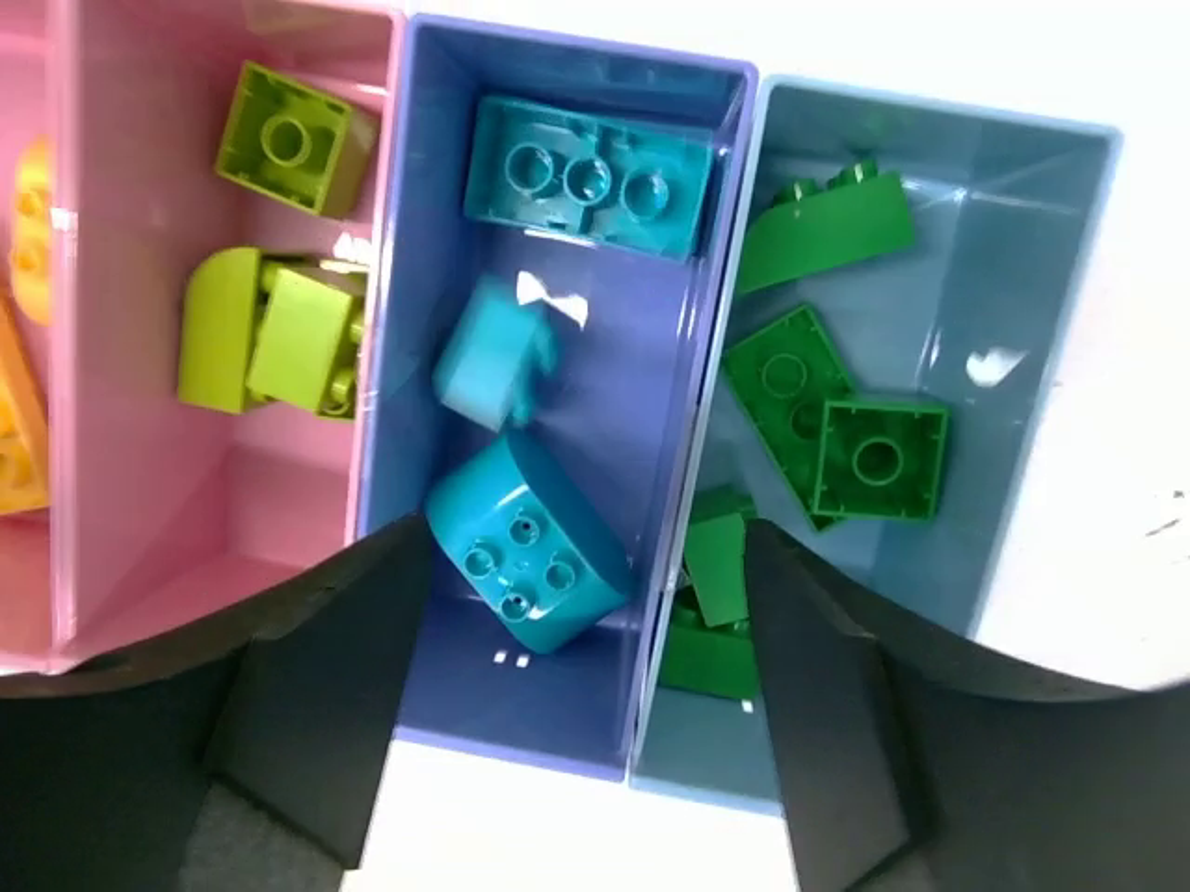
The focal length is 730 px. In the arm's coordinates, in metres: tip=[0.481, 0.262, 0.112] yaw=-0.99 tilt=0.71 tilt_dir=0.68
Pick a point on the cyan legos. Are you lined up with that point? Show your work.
Cyan legos: at (525, 543)
Where the gripper would land if lowered vertically: (617, 457)
Gap right in the image ≈ -0.022 m
Gap up in the image ≈ -0.017 m
Image right, in the arm's axes = (cos(yaw), sin(yaw)) = (cos(-0.99), sin(-0.99)) = (0.549, -0.836)
Image up, in the arm's axes = (-sin(yaw), cos(yaw)) = (0.836, 0.549)
Move = gap right × image right + gap up × image up = -0.022 × (0.549, -0.836) + (-0.017) × (0.836, 0.549) = (-0.026, 0.009) m
Target = tip + move = (0.481, 0.262) + (-0.026, 0.009) = (0.455, 0.271) m
Length of the move = √((-0.026)² + 0.009²) = 0.028 m
Lined up (within 0.02 m)? 0.028 ≥ 0.02, so no
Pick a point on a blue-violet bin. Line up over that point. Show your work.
Blue-violet bin: at (577, 78)
Where the gripper would land if lowered vertically: (617, 457)
Gap right in the image ≈ -0.006 m
Gap up in the image ≈ 0.101 m
Image right, in the arm's axes = (cos(yaw), sin(yaw)) = (cos(-0.99), sin(-0.99)) = (0.549, -0.836)
Image up, in the arm's axes = (-sin(yaw), cos(yaw)) = (0.836, 0.549)
Move = gap right × image right + gap up × image up = -0.006 × (0.549, -0.836) + 0.101 × (0.836, 0.549) = (0.081, 0.060) m
Target = tip + move = (0.481, 0.262) + (0.081, 0.060) = (0.562, 0.322) m
Length of the move = √(0.081² + 0.060²) = 0.101 m
Lined up before moving (within 0.02 m)? 0.101 ≥ 0.02, so no
